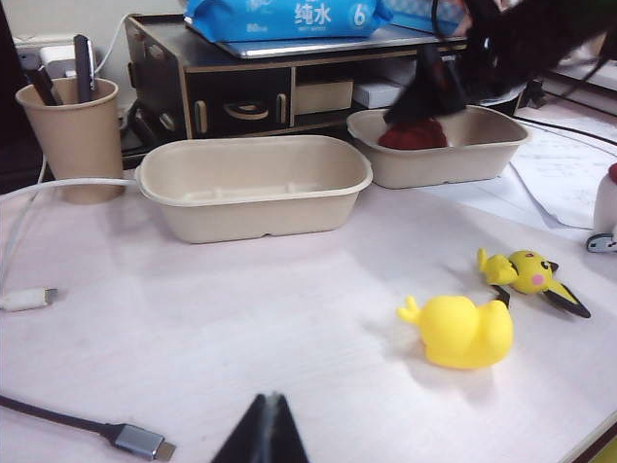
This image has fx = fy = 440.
Query: What's the distance to the spot at [573, 241] from the camera position?
Result: 37.6 centimeters
Query: Which has the larger depth value, the spot at [423, 431] or the spot at [465, 219]?
Result: the spot at [465, 219]
Query: Depth order question: does the spot at [266, 53] come after the spot at [33, 280] going away from the camera? Yes or no?
Result: yes
Query: Checking: how far is the spot at [403, 236] from my camera right now?
Result: 37.2 centimeters
Query: Quick one: depth of the spot at [162, 84]?
Result: 41.5 centimeters
Query: Estimate, in the real 3D scene, the distance from the spot at [423, 431] to the spot at [465, 219].
Result: 22.1 centimeters
Query: Give me the direct distance from the spot at [266, 53] to the spot at [573, 241].
Result: 31.3 centimeters
